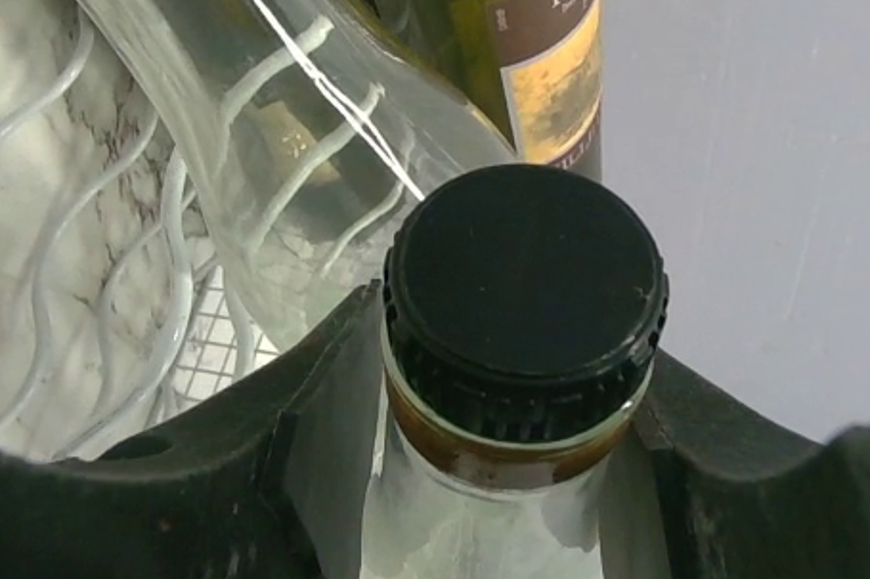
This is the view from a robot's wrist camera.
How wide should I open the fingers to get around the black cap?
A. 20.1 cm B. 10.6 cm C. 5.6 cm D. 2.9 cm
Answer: D.
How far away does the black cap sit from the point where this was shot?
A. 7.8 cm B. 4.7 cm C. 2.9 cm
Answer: A.
